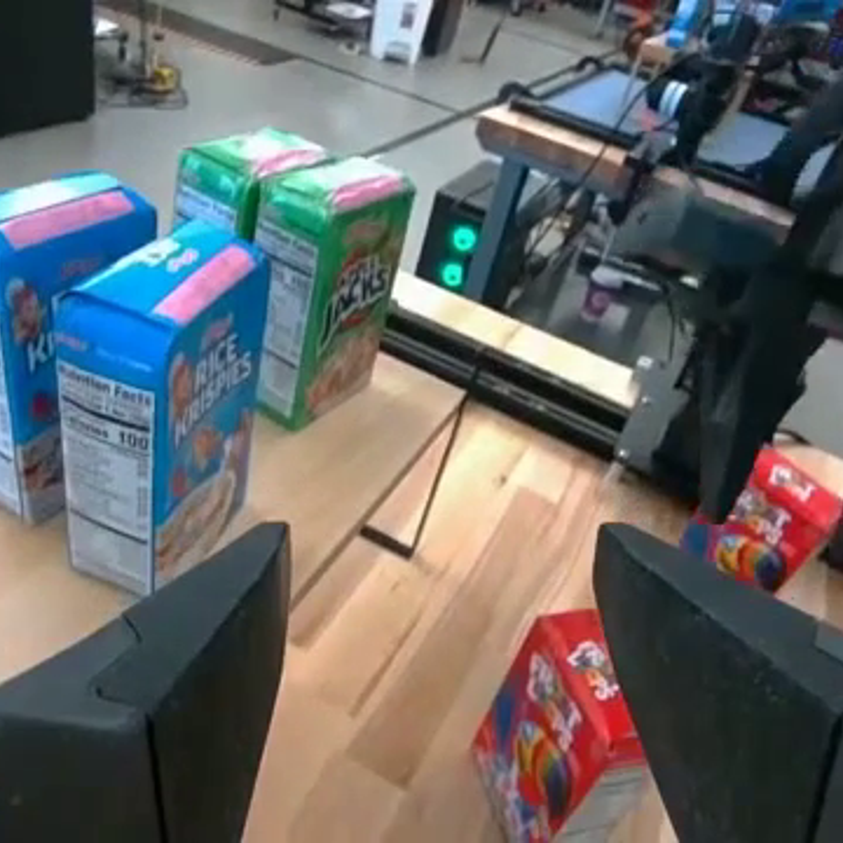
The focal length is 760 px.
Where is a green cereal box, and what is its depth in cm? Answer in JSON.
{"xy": [336, 207], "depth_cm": 33.0}
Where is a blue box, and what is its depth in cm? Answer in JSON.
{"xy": [17, 242], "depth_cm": 24.7}
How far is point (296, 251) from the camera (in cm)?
34.0
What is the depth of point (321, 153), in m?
0.38
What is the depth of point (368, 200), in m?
0.35
